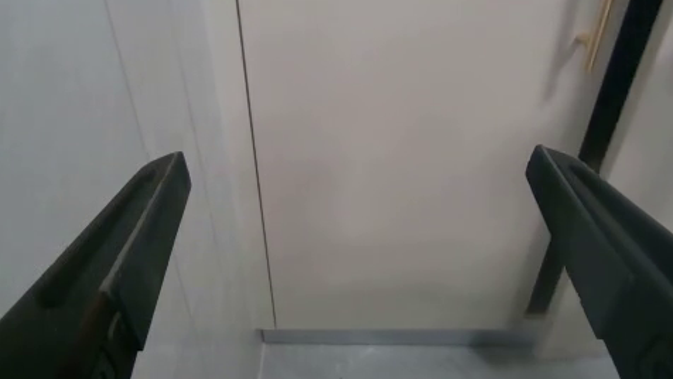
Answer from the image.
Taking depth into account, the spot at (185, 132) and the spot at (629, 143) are 21.1 inches apart.
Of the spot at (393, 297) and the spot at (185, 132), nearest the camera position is the spot at (185, 132).
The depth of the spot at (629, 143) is 23.1 inches.
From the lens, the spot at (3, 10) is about 8.8 inches away.
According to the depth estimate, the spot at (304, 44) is 20.4 inches from the camera.
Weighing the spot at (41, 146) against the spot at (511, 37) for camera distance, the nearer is the spot at (41, 146).
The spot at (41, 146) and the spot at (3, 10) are 2.8 inches apart.
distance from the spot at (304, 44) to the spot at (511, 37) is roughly 9.3 inches
